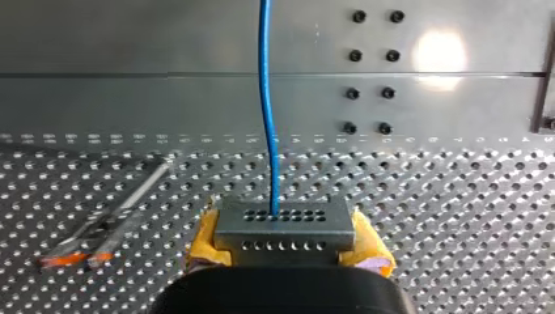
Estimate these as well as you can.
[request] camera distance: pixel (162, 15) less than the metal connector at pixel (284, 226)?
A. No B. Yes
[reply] A.
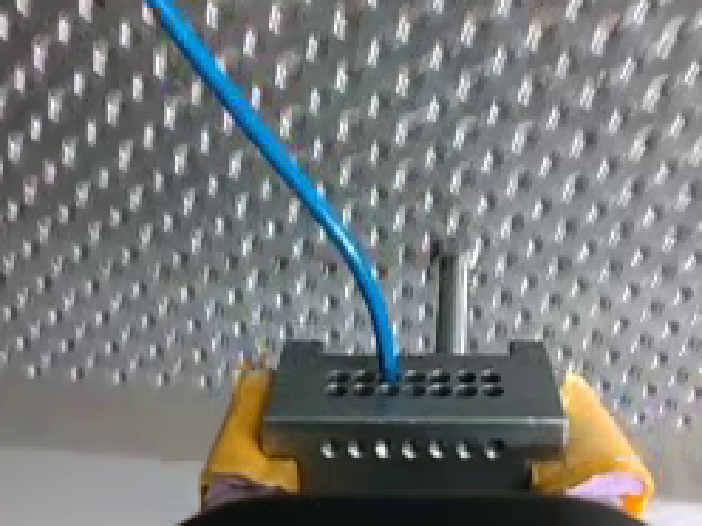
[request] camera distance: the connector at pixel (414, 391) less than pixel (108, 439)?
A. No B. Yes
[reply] B.
